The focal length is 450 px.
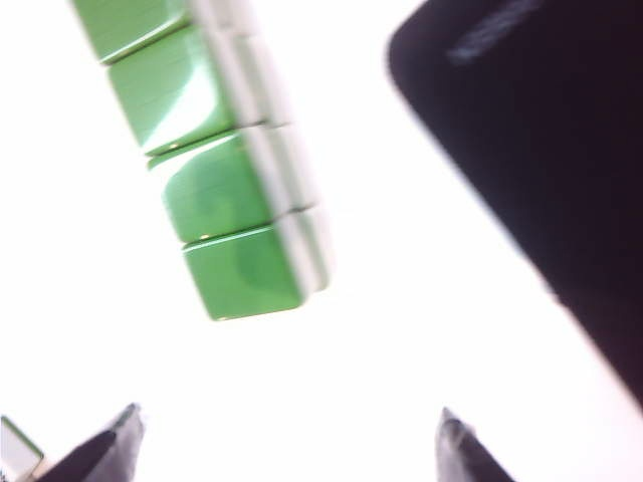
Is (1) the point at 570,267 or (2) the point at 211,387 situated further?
(2) the point at 211,387

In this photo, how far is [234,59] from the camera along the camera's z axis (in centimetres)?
15.6

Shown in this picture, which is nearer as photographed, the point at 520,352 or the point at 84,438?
the point at 520,352

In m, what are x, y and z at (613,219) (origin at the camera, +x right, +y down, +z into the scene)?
(0.095, -0.008, 0.154)

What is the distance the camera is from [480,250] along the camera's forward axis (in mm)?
176

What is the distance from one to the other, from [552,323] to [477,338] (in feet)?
0.094

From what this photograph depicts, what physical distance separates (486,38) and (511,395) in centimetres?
13.9

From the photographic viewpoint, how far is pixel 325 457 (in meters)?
0.238

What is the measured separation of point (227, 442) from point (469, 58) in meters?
0.230

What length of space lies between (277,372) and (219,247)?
0.094 metres

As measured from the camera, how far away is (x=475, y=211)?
17.2cm

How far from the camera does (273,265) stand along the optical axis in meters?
0.159

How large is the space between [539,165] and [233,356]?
170 mm

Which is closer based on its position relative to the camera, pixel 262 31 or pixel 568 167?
pixel 568 167

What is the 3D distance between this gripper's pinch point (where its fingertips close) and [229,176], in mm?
87

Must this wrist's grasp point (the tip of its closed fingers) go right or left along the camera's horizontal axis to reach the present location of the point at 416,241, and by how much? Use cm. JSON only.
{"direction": "right", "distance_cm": 4.4}

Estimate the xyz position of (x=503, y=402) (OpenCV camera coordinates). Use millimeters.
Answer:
(73, 67, 193)

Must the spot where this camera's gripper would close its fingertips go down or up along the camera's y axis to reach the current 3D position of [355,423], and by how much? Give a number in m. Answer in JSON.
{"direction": "down", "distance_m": 0.051}

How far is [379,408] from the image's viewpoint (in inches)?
8.52

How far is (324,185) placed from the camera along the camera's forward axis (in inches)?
7.51

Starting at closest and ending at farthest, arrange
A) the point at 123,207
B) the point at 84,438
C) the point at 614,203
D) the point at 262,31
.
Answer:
the point at 614,203 → the point at 262,31 → the point at 123,207 → the point at 84,438

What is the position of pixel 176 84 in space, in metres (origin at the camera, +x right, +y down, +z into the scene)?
(-0.050, -0.051, 0.149)

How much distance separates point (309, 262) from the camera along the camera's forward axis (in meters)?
0.178

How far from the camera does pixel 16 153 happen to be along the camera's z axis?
246 mm

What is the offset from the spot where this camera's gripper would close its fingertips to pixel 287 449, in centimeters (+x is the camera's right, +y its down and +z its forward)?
(-1.3, 7.3, 15.0)

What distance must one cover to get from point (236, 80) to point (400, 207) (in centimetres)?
7.7

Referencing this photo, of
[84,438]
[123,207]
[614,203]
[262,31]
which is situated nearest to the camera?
[614,203]
